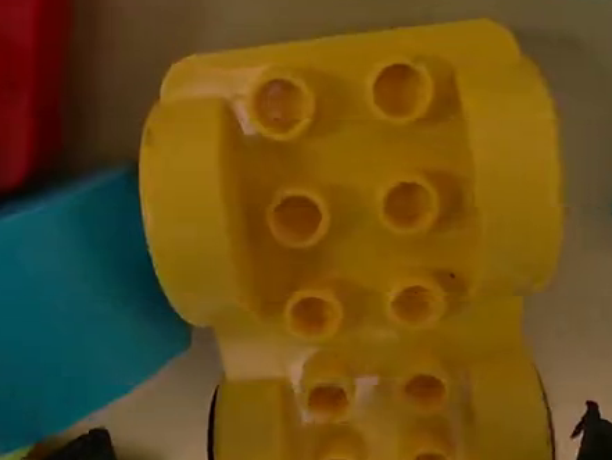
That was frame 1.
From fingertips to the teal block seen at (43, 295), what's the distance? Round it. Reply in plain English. From the end effector fingertips to the teal block seen at (43, 295) it is 0.06 metres.
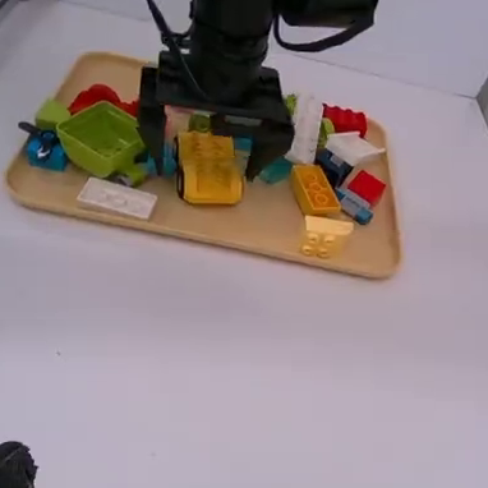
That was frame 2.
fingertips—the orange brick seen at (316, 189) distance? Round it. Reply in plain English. The separation between the fingertips and the orange brick seen at (316, 189) measures 0.44 metres.
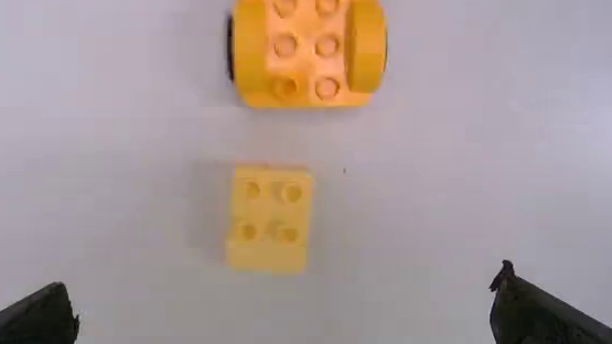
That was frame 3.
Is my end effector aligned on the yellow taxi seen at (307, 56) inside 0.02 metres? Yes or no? No.
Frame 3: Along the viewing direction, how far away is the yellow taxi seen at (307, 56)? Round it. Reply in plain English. The range from the camera to the yellow taxi seen at (307, 56) is 0.17 metres.
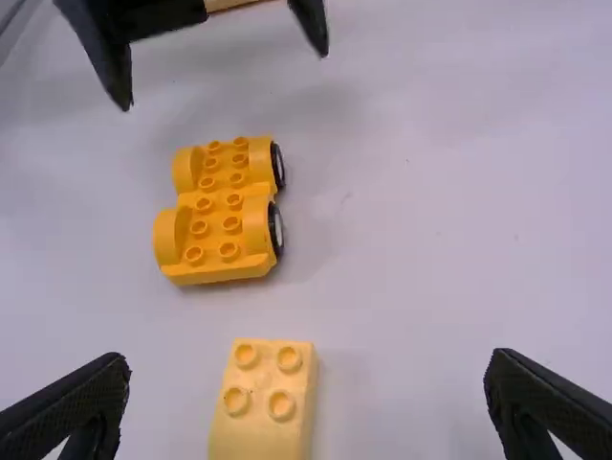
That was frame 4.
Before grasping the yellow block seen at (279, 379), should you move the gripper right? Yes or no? No.
